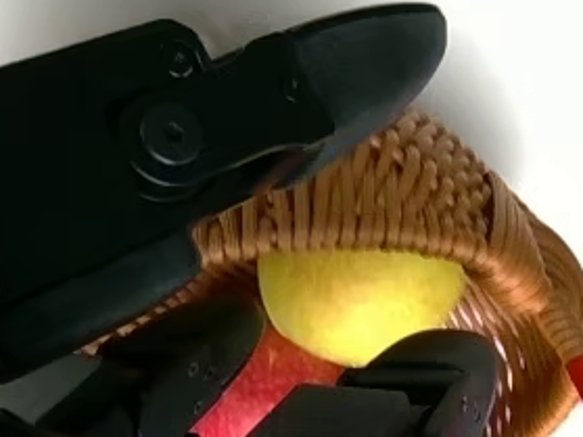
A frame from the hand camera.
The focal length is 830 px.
What's farther from the viewpoint: the spot at (218, 99) or the spot at (9, 55)?
Answer: spot at (9, 55)
What's the depth of the spot at (239, 24) in this frame, in centimeters? Number only.
Answer: 23.9
distance camera the spot at (176, 107)
Answer in centimeters. Number only.
Answer: 8.4
Is the spot at (473, 42) further away from the camera than the spot at (128, 187)? Return a boolean.
Answer: True
In three-dimensional space, how far apart are the spot at (473, 42) and the spot at (218, 99), in centimeters? Number only.
Answer: 18.7
